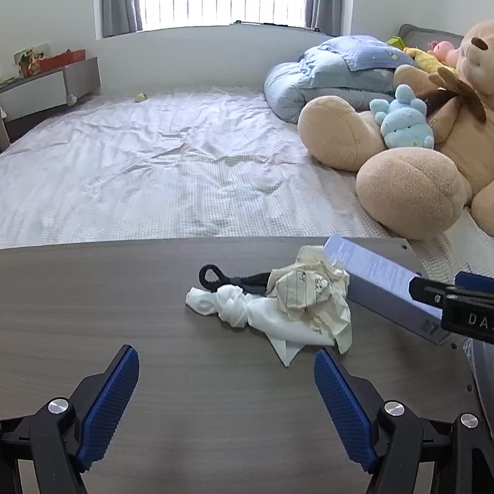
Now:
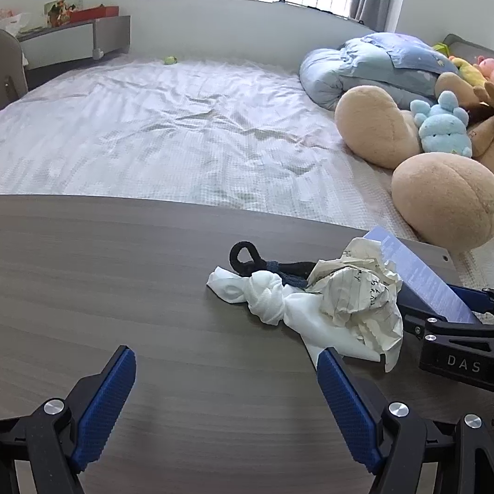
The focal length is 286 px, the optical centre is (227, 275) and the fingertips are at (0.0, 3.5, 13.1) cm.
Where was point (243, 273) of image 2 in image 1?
[212, 289]
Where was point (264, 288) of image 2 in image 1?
[227, 298]
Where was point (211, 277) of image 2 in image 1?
[187, 296]
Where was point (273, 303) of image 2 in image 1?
[235, 309]
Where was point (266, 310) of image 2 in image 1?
[231, 316]
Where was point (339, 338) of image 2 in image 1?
[296, 330]
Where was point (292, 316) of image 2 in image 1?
[253, 317]
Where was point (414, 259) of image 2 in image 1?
[369, 254]
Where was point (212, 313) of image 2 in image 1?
[191, 324]
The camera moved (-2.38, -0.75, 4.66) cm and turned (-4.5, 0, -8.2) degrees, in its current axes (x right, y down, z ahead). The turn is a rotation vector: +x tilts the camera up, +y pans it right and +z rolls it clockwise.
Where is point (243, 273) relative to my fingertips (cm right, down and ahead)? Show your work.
Same point in image 1: (212, 289)
Lens distortion: small
Corrected for the turn = (212, 289) rotated by (4.5, 0, 8.2) degrees = (212, 264)
Parallax in x = 212 - 243 = -31 px
Pixels from centre = 212 - 227 = -15 px
Depth = (focal length * move right - pixels from centre * move ahead) / parallax = (286 * (-2.38) - (-15) * 4.66) / (-31) = (-680.68 - (-69.9)) / (-31) = -610.78 / (-31) = 19.7 cm
Right of the camera = (x - centre x) * depth / focal length = (243 - 227) * 19.7 / 286 = 1.1 cm
Down from the camera = (y - centre y) * depth / focal length = (273 - 275) * 19.7 / 286 = -0.1 cm
From the fingertips = (right, down, depth) - fingertips = (1.1, -0.1, 19.7) - (0.0, 3.5, 13.1) = (1.1, -3.6, 6.6) cm
Between the fingers? no
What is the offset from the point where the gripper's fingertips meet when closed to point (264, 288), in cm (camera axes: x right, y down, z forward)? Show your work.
Same point in image 1: (227, 298)
Lens distortion: small
Corrected for the turn = (227, 298) rotated by (4.5, 0, 8.2) degrees = (225, 275)
Parallax in x = 225 - 264 = -39 px
Pixels from centre = 225 - 227 = -2 px
Depth = (focal length * move right - pixels from centre * move ahead) / parallax = (286 * (-2.38) - (-2) * 4.66) / (-39) = (-680.68 - (-9.32)) / (-39) = -671.36 / (-39) = 17.2 cm
Right of the camera = (x - centre x) * depth / focal length = (264 - 227) * 17.2 / 286 = 2.2 cm
Down from the camera = (y - centre y) * depth / focal length = (288 - 275) * 17.2 / 286 = 0.8 cm
From the fingertips = (right, down, depth) - fingertips = (2.2, 0.8, 17.2) - (0.0, 3.5, 13.1) = (2.2, -2.7, 4.1) cm
Between the fingers? no
